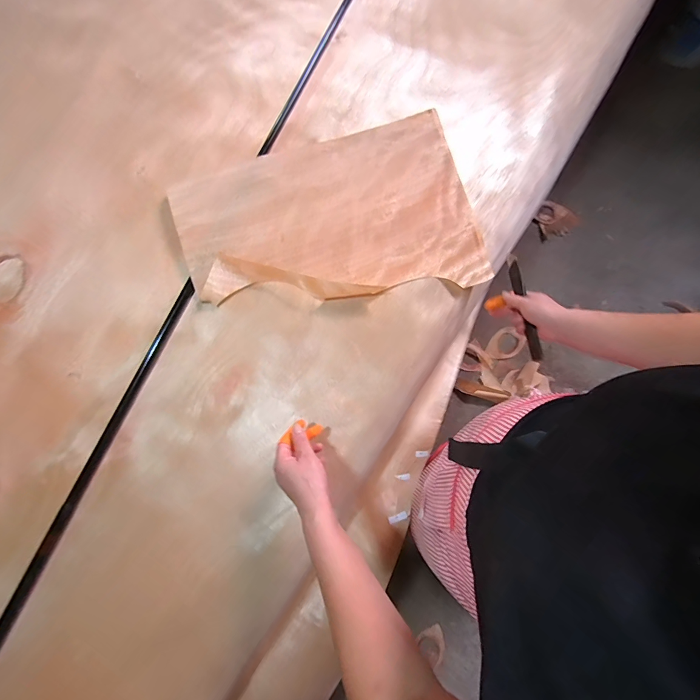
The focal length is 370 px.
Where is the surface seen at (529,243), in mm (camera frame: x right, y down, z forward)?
(688, -407, 1429)

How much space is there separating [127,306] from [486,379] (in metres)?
1.16

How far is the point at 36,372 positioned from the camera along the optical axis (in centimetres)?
60.0

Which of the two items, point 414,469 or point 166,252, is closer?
point 166,252

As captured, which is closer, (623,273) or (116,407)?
(116,407)

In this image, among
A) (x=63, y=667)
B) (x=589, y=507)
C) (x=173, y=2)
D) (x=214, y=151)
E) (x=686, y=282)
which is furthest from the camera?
(x=686, y=282)

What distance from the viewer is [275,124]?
695 mm

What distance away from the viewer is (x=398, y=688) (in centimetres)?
32.1

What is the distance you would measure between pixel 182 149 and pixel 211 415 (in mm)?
482

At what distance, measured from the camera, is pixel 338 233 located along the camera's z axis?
652mm

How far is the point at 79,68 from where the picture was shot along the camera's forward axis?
2.451 feet

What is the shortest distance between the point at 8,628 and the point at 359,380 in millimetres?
619

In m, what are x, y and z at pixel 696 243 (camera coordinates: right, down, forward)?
(1.336, -0.410, 1.441)

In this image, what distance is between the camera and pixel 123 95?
71.7 cm

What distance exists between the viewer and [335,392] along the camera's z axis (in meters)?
0.62

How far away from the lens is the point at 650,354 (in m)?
0.44

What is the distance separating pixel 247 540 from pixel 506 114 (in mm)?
870

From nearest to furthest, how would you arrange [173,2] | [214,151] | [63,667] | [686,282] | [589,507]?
[589,507] → [63,667] → [214,151] → [173,2] → [686,282]

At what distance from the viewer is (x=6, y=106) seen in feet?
2.37

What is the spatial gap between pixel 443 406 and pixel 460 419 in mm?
535

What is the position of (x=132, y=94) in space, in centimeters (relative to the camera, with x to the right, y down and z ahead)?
(-41.7, -48.9, 71.7)

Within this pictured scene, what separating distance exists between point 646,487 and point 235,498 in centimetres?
53.5

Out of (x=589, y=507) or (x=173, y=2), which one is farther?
(x=173, y=2)
